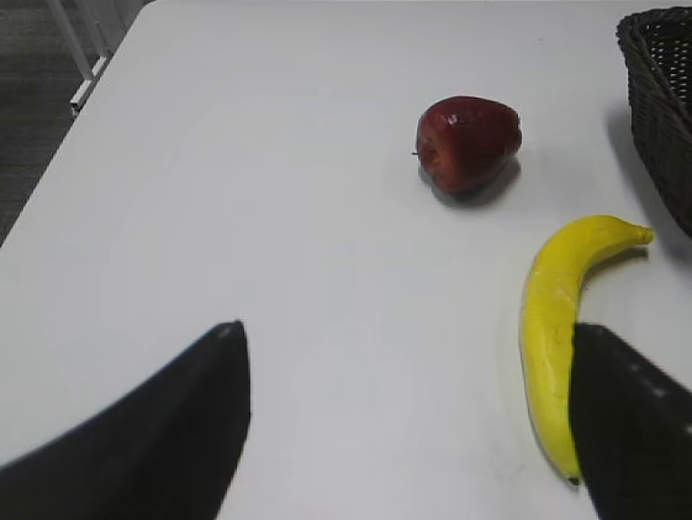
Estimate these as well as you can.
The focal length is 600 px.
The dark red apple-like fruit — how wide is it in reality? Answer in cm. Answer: 8.2
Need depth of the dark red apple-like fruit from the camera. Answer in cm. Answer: 45.1
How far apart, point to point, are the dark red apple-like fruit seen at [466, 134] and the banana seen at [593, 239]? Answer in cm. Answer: 11.8
